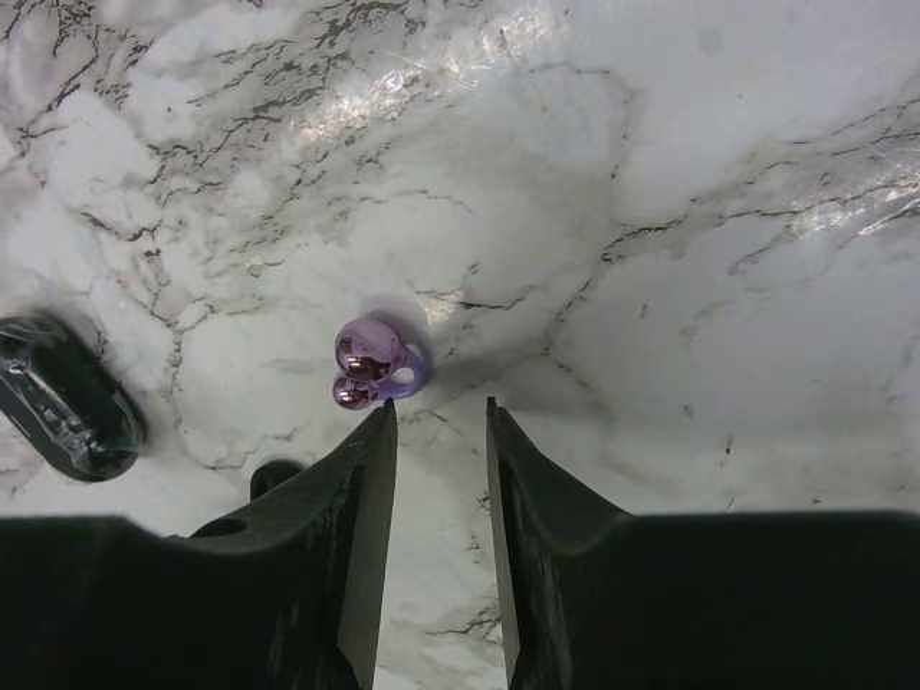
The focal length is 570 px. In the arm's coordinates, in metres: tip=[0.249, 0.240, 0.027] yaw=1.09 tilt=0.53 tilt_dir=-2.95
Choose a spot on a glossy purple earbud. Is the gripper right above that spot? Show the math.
Glossy purple earbud: pixel (371, 351)
Spot straight below the gripper: (459, 396)
Error right in the image ≈ -0.020 m
Error up in the image ≈ 0.018 m
Image right, in the arm's axes = (cos(yaw), sin(yaw)) = (cos(1.09), sin(1.09)) = (0.462, 0.887)
Image up, in the arm's axes = (-sin(yaw), cos(yaw)) = (-0.887, 0.462)
Move = error right × image right + error up × image up = -0.020 × (0.462, 0.887) + 0.018 × (-0.887, 0.462) = (-0.025, -0.009) m
Goal = tip + move = (0.249, 0.240) + (-0.025, -0.009) = (0.224, 0.231) m
Distance to move = √((-0.025)² + (-0.009)²) = 0.027 m
Lined up (within 0.02 m)? 0.027 ≥ 0.02, so no
